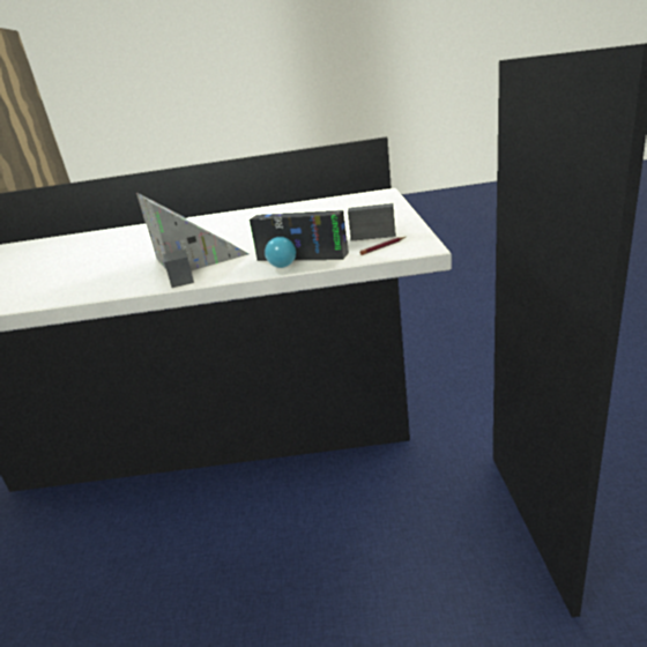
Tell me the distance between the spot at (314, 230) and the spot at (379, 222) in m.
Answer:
Approx. 0.139 meters
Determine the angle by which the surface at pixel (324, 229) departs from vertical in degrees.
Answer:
Approx. 0°
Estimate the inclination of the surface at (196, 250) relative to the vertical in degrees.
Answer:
Approx. 0°
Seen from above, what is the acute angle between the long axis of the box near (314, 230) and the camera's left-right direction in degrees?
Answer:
Approx. 19°
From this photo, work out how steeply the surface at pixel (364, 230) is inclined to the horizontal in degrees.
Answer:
Approx. 90°
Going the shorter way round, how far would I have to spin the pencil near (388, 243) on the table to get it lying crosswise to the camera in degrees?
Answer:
Approx. 35°
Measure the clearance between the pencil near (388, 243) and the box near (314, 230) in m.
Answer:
Approx. 0.022 meters
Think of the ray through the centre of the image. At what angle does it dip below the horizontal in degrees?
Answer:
Approx. 26°
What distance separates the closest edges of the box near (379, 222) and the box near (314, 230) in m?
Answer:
Approx. 0.068 meters
